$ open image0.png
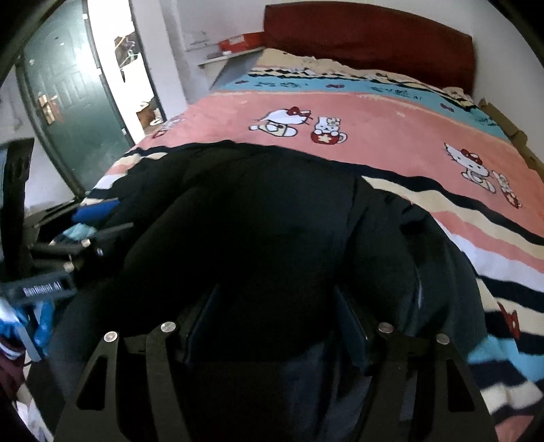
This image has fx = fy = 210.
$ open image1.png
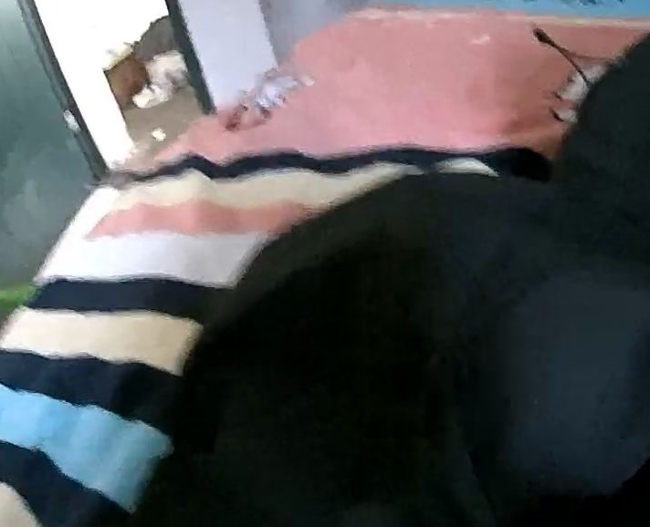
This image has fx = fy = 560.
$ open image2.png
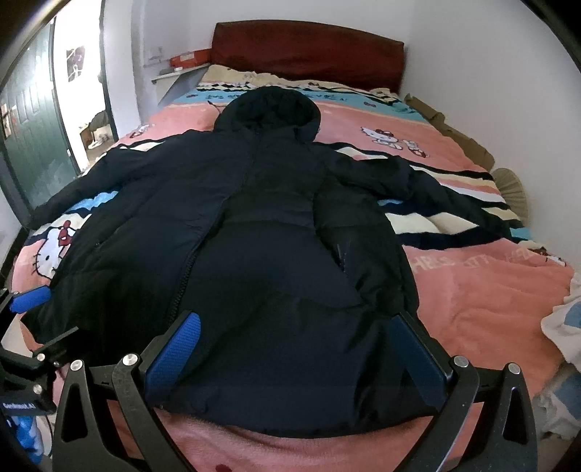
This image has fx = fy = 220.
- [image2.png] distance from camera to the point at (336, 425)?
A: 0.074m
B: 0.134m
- B
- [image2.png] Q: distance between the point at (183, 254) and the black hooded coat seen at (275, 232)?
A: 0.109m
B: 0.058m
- A
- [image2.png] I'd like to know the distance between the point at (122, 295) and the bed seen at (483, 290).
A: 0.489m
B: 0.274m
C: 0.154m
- A
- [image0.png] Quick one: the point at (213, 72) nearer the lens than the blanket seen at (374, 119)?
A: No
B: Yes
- A
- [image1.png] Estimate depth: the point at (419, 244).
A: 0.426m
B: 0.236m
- B
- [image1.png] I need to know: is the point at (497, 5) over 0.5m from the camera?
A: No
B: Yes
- B
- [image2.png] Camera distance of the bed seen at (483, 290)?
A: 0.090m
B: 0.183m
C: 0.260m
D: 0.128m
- C
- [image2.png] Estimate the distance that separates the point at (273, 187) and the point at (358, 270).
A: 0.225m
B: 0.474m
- A
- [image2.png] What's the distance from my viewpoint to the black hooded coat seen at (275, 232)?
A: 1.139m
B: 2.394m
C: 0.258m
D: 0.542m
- C
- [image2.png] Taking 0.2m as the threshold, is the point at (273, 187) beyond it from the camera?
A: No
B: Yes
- B
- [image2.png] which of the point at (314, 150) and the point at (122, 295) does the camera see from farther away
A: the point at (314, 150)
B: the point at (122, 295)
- A
